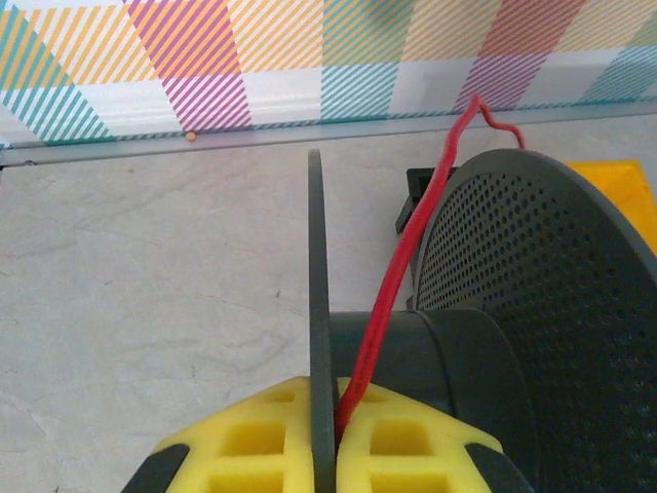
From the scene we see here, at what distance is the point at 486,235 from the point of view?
15.1cm

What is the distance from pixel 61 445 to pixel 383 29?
1.674 ft

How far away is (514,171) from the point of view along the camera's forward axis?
0.131 m

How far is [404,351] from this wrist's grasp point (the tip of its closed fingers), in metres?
0.049

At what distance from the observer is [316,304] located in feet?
0.249

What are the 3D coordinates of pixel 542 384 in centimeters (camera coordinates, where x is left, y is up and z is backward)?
(-6.6, -4.1, -12.0)

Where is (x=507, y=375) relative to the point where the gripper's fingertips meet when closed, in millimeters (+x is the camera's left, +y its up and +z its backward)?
(-58, -6, -36)

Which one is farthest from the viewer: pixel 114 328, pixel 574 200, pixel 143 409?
pixel 114 328

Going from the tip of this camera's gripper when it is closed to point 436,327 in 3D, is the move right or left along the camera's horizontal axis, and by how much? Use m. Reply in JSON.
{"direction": "right", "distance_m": 0.040}

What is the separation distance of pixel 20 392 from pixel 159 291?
16.0 centimetres

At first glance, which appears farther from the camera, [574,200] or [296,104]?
[296,104]

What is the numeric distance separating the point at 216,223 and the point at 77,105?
0.672ft

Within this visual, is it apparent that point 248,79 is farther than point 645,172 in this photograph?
No

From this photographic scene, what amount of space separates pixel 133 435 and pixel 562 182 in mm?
416

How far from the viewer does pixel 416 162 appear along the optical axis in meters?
0.491

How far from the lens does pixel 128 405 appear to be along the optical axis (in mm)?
390

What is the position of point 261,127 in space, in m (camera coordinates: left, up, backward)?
(0.079, 0.155, -0.521)

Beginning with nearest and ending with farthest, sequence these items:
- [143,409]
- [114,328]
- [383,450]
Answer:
[383,450], [143,409], [114,328]

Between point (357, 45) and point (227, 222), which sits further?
point (227, 222)

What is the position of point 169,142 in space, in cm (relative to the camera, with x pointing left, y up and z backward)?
(19.3, 13.4, -50.8)

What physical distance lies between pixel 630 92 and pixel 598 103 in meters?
0.038

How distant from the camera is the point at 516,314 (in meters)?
0.133

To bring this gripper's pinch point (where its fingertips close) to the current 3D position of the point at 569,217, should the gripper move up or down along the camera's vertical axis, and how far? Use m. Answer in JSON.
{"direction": "up", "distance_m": 0.043}

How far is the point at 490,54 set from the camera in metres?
0.449

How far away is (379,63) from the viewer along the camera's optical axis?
444 millimetres

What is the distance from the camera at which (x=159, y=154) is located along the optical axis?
0.486 meters

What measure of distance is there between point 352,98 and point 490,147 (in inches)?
7.18
